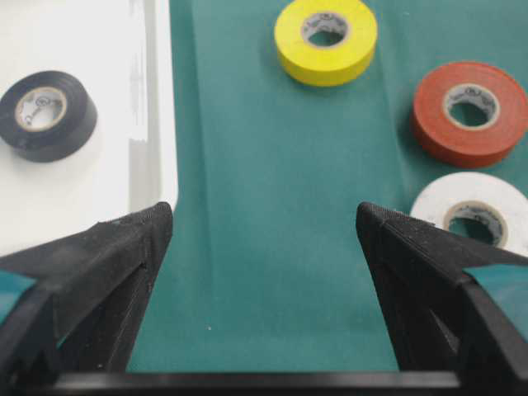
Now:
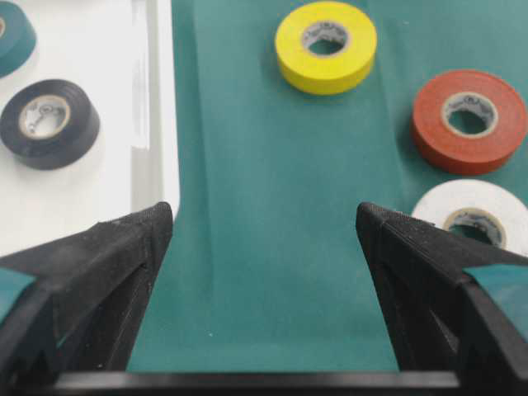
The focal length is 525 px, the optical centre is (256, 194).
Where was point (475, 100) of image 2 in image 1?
[476, 92]
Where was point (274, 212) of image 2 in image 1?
[273, 205]
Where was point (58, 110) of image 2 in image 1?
[54, 102]
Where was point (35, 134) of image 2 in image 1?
[31, 126]
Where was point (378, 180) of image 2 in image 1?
[378, 173]
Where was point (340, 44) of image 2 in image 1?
[340, 36]
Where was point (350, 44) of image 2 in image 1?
[350, 35]
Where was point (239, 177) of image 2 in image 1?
[238, 170]
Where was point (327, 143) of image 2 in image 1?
[326, 135]
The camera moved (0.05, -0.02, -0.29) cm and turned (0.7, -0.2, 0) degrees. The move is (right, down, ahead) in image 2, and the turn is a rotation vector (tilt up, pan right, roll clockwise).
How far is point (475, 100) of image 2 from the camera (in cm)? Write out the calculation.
Same point in image 1: (476, 92)
Lens distortion: small
Corrected for the turn = (476, 92) rotated by (-0.7, 0.2, 0) degrees = (478, 98)
Disparity in x = 478 - 475 = 3 px, too small to triangulate
Depth by eye ≈ 35.7 cm
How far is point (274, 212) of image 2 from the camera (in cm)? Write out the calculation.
Same point in image 1: (273, 205)
Lens distortion: small
Corrected for the turn = (273, 205) rotated by (-0.7, 0.2, 0) degrees = (275, 211)
Disparity in x = 275 - 274 = 1 px, too small to triangulate
Depth by eye ≈ 35.2 cm
